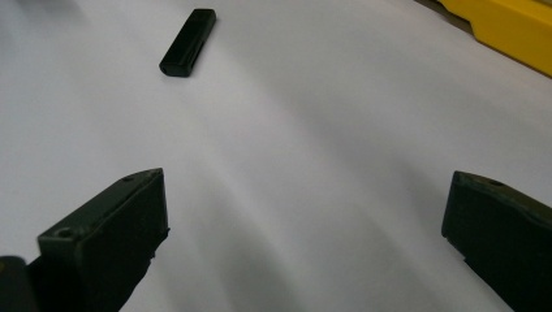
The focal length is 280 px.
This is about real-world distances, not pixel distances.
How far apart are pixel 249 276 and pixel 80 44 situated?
20.5 centimetres

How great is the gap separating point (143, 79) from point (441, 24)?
0.649ft

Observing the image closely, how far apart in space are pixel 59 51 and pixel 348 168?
8.53 inches

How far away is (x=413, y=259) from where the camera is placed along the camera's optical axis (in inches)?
4.43

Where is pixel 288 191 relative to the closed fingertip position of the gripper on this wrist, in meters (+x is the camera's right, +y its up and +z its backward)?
(-0.003, -0.010, -0.019)

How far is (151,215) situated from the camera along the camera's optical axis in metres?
0.07

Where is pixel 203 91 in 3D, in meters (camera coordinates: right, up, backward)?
(-0.043, 0.038, -0.169)

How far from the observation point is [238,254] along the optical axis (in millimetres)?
118

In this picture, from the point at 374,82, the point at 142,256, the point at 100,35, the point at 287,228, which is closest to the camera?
the point at 142,256

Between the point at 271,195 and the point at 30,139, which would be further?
the point at 30,139

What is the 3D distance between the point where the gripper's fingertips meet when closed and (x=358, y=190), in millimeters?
35

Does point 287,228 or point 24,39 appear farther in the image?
point 24,39

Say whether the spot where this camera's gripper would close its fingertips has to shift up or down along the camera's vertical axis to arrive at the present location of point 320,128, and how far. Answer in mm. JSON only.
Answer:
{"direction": "up", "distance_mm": 21}

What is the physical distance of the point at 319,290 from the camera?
109mm

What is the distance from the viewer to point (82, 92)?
6.98 inches

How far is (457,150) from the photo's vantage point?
0.14 metres

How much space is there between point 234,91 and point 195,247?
90 mm

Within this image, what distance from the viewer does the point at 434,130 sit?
143 mm

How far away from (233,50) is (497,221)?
0.17 m

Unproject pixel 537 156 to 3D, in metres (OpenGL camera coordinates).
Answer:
(0.123, 0.000, -0.132)

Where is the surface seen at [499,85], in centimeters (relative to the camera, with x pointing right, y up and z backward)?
(12.5, 3.9, -15.6)

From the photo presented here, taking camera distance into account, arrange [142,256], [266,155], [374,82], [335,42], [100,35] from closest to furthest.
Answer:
[142,256] < [266,155] < [374,82] < [335,42] < [100,35]

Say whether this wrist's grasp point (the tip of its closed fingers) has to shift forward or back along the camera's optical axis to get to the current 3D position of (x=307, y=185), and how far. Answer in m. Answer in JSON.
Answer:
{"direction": "forward", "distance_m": 0.020}

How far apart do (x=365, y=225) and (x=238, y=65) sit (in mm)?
121

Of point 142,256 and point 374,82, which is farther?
point 374,82

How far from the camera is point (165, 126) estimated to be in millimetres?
157

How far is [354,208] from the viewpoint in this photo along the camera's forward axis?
0.12 meters
